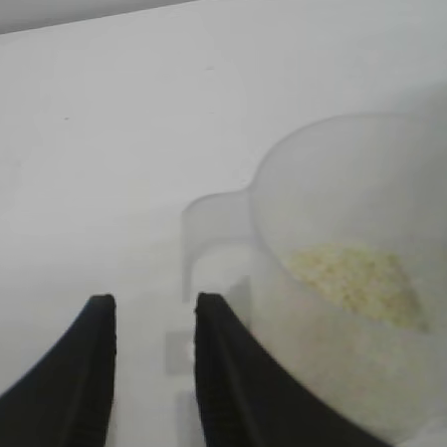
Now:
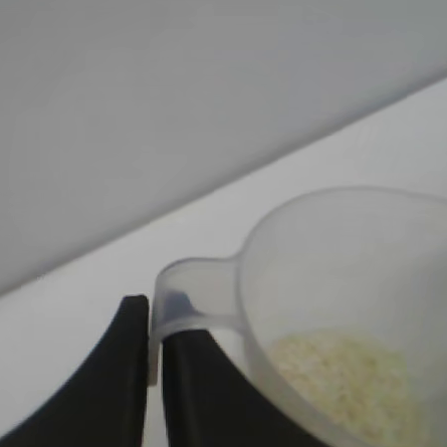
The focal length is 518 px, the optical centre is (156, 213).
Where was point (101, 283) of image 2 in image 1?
[104, 32]
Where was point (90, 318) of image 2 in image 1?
[86, 58]
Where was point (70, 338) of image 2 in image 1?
[62, 70]
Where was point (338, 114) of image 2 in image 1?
out of view
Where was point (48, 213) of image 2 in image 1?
out of view
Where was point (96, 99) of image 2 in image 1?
out of view
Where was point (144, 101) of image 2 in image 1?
out of view
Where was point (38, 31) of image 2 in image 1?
out of view
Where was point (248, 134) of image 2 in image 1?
out of view
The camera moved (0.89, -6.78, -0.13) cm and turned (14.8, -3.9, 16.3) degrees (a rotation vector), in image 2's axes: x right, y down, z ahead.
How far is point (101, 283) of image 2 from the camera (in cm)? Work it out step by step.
Match in image 1: (104, 32)
Lens distortion: small
Without the rotation = (104, 32) rotated by (-14.8, 3.9, -16.3) degrees = (113, 187)
Shift in y = 187 - 283 = -96 px
Pixels from centre = 187 - 213 = -26 px
Depth = (focal length * move down - pixels from centre * move ahead) / shift = (518 * (-6.78) - (-26) * (-0.13)) / (-96) = (-3512.04 - 3.38) / (-96) = -3515.42 / (-96) = 36.6 cm
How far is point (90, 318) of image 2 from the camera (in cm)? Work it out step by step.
Match in image 1: (86, 58)
Lens distortion: small
Without the rotation = (86, 58) rotated by (-14.8, 3.9, -16.3) degrees = (103, 215)
Shift in y = 215 - 318 = -103 px
Pixels from centre = 215 - 213 = 2 px
Depth = (focal length * move down - pixels from centre * move ahead) / shift = (518 * (-6.78) - 2 * (-0.13)) / (-103) = (-3512.04 - (-0.26)) / (-103) = -3511.78 / (-103) = 34.1 cm
